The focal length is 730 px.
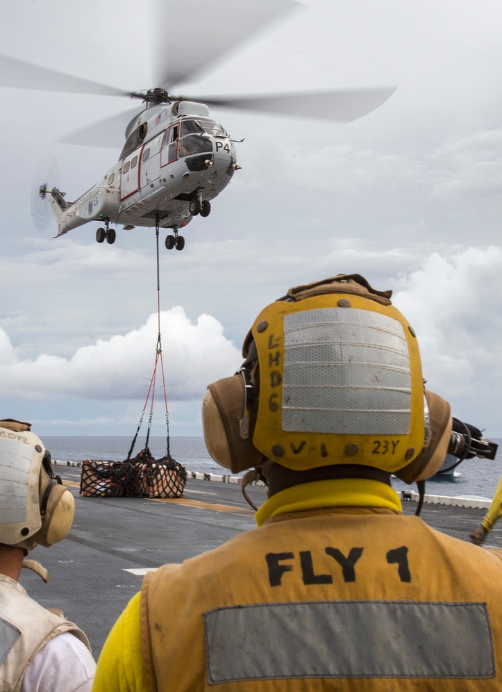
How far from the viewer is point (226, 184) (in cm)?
1979

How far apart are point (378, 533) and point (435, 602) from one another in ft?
0.57

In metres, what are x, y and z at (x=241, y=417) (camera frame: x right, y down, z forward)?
(-0.02, 0.17, 1.76)

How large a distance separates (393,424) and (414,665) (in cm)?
51

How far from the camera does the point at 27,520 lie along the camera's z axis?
2.37m

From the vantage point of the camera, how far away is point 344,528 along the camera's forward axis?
154cm

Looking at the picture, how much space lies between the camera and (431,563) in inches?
58.8

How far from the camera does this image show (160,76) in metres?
22.7

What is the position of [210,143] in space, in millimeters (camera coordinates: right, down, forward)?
(-1034, -5052, 18432)

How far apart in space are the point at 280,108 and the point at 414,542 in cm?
2193

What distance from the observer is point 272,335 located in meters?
1.73

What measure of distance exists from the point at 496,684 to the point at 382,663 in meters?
0.23

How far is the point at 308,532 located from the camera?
1.52m

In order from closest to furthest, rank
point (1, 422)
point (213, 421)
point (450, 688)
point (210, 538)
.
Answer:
point (450, 688)
point (213, 421)
point (1, 422)
point (210, 538)

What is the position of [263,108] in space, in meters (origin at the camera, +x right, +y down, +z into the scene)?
(0.37, -7.16, 22.42)

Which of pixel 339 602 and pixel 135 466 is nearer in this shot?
pixel 339 602

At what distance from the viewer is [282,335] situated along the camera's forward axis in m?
1.71

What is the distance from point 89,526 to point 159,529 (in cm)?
134

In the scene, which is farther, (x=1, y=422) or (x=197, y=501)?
(x=197, y=501)

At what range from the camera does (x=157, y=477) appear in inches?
812

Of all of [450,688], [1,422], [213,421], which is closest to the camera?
[450,688]

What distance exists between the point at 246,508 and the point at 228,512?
3.51ft

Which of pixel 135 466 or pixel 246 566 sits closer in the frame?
pixel 246 566
